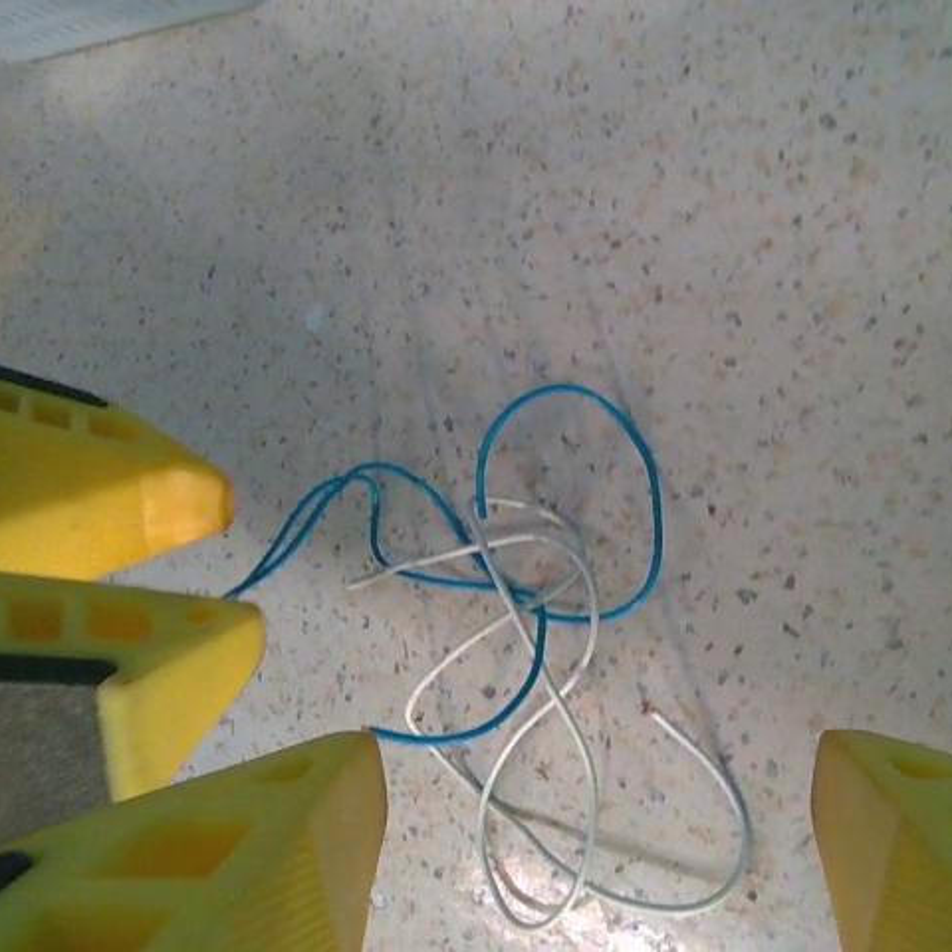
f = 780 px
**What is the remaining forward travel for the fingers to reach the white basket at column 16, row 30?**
Still 32.5 centimeters.

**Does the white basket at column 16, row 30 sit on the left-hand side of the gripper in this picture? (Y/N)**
Y

